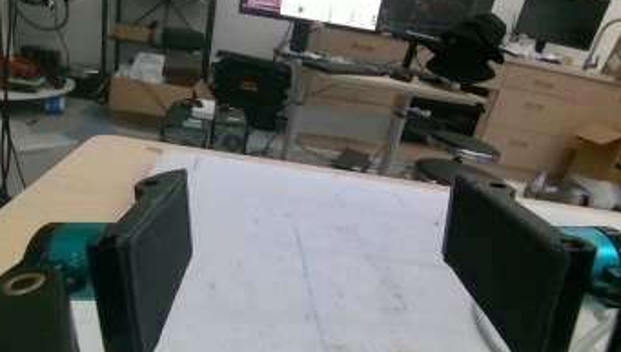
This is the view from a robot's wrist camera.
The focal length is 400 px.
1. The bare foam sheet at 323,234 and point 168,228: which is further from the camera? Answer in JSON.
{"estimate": "bare foam sheet at 323,234"}
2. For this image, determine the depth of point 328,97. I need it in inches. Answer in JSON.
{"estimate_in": 107.6}
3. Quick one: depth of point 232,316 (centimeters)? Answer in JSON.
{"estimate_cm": 21.9}
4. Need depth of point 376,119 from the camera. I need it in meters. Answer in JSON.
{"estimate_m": 2.146}
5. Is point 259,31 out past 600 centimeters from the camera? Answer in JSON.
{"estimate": false}
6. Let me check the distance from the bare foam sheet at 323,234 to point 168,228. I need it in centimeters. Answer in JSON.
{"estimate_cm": 25.1}
